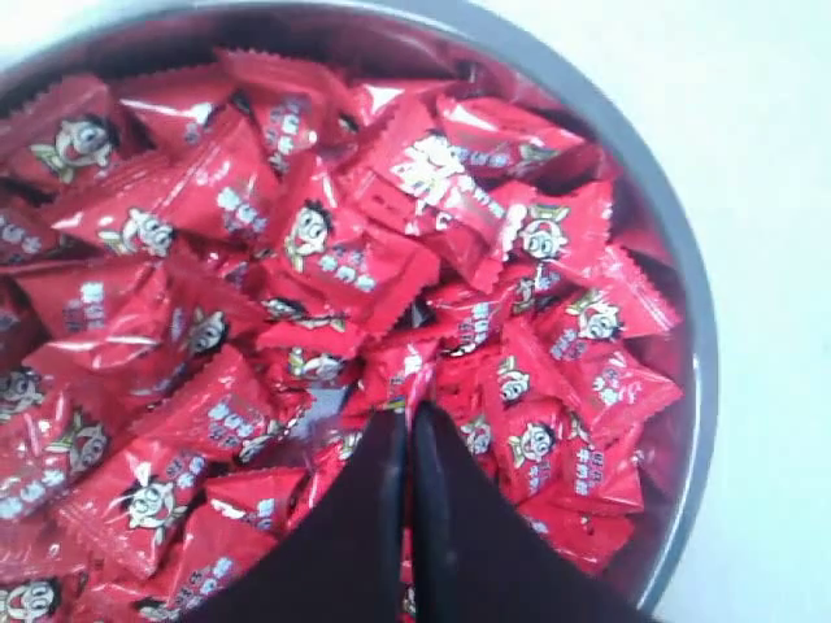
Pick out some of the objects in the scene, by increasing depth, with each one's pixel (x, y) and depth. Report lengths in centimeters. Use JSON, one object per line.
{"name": "red candy", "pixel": [74, 131], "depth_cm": 13.4}
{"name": "red candy", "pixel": [175, 107], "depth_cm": 14.2}
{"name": "red candy", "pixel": [74, 297], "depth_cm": 14.2}
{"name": "red candy", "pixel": [296, 105], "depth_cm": 14.3}
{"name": "round metal bowl", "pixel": [421, 38], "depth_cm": 14.4}
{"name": "red candy", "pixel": [369, 271], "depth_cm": 14.9}
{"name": "red candy", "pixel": [410, 181], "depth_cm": 15.3}
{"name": "red candy", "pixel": [494, 138], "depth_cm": 15.5}
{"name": "red candy", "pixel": [129, 510], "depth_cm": 15.5}
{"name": "red candy", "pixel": [225, 414], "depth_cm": 16.1}
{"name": "red candy", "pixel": [216, 550], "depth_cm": 16.2}
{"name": "red candy", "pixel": [569, 232], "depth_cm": 16.8}
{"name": "red candy", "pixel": [264, 500], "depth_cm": 17.1}
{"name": "red candy", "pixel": [622, 301], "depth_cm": 17.9}
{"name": "red candy", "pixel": [525, 371], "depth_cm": 19.1}
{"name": "red candy", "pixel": [616, 393], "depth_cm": 19.2}
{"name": "red candy", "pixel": [594, 479], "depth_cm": 19.9}
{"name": "red candy", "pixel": [525, 441], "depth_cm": 20.1}
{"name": "red candy", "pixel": [590, 543], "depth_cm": 20.2}

